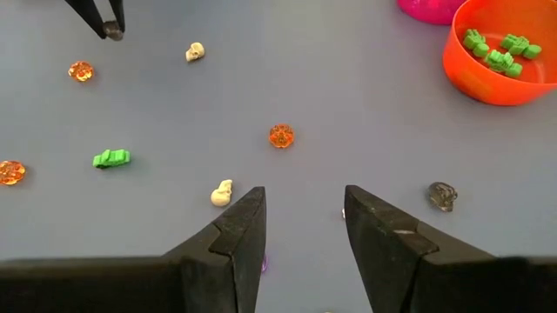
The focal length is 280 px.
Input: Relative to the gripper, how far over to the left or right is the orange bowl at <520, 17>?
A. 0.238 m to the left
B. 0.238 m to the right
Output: B
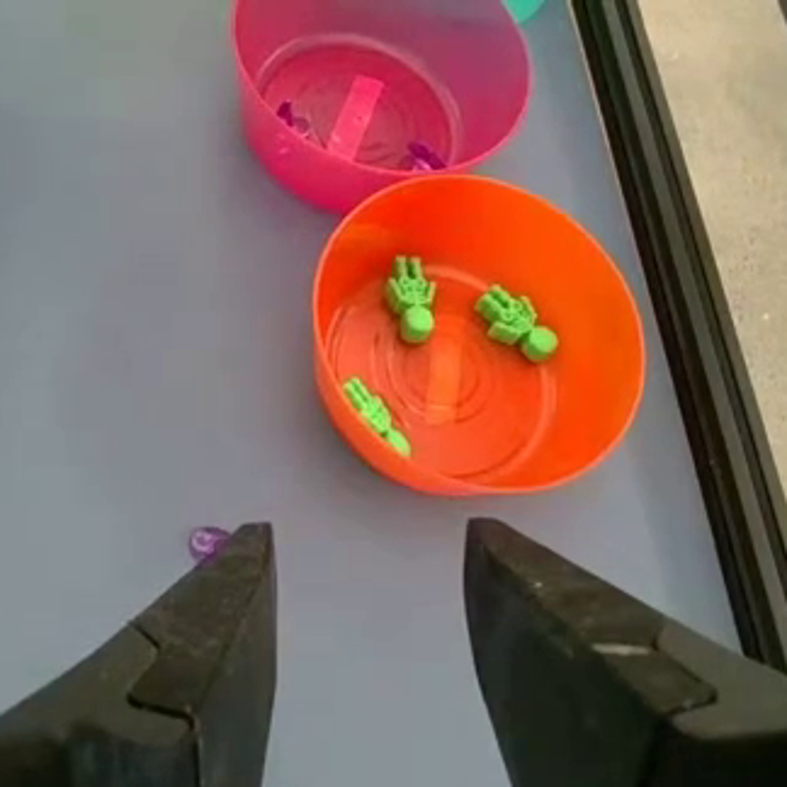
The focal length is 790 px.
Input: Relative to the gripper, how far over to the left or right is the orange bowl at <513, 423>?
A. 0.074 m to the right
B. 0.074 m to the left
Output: A
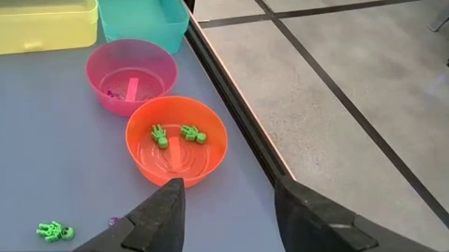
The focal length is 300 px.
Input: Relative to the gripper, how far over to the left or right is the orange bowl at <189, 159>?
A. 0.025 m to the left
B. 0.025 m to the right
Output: A
